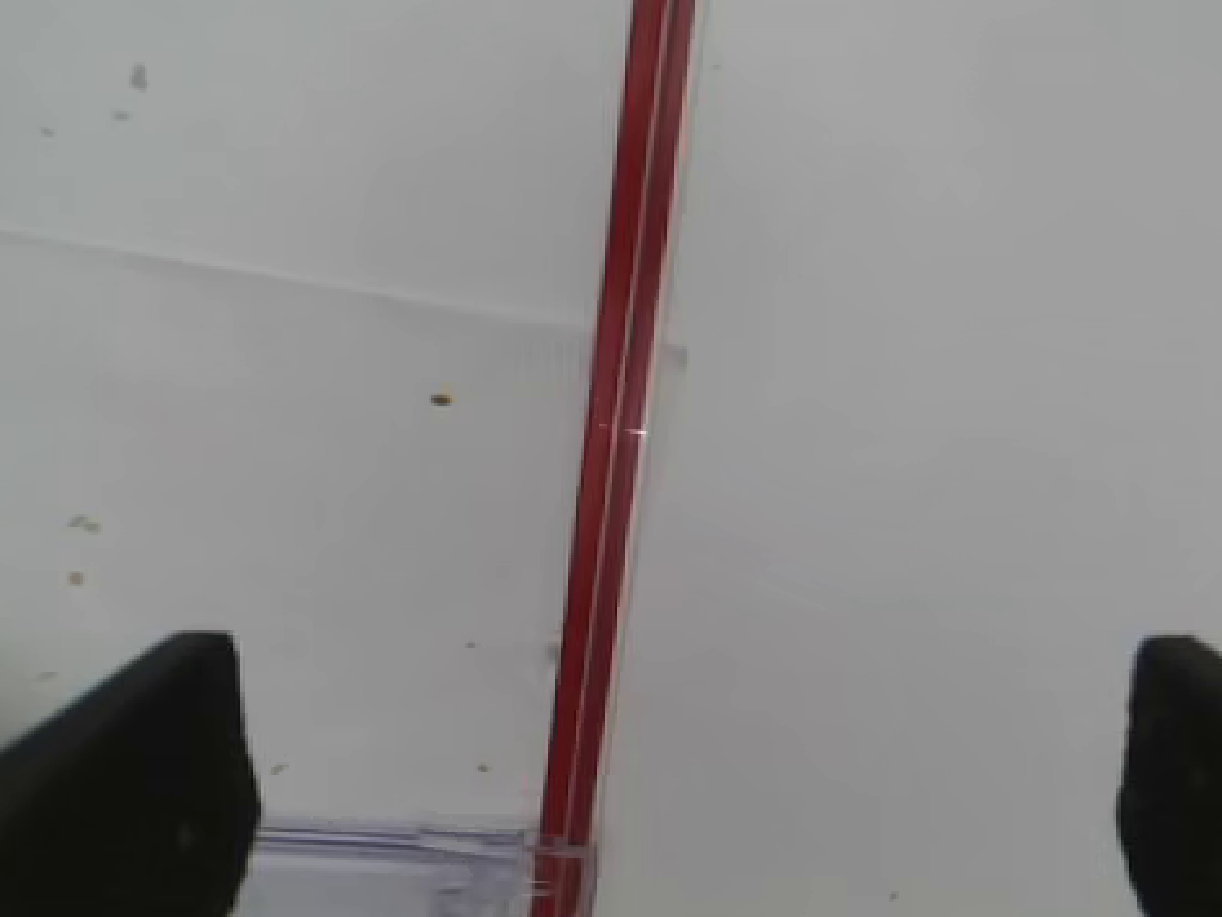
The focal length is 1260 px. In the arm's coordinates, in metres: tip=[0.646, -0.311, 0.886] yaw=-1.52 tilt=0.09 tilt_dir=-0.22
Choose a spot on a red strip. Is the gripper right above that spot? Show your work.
Red strip: pixel (634, 321)
Spot straight below the gripper: (668, 382)
Error right in the image ~ -0.005 m
Error up in the image ~ 0.011 m
Image right, in the arm's axes = (cos(yaw), sin(yaw)) = (cos(-1.52), sin(-1.52)) = (0.051, -0.999)
Image up, in the arm's axes = (-sin(yaw), cos(yaw)) = (0.999, 0.051)
Move = error right * image right + error up * image up = -0.005 * (0.051, -0.999) + 0.011 * (0.999, 0.051) = (0.011, 0.006) m
New position = tip + move = (0.646, -0.311) + (0.011, 0.006) = (0.657, -0.305) m
Length of the move = sqrt(0.011**2 + 0.006**2) = 0.013 m
Lined up (within 0.02 m)? 0.013 < 0.02, so yes
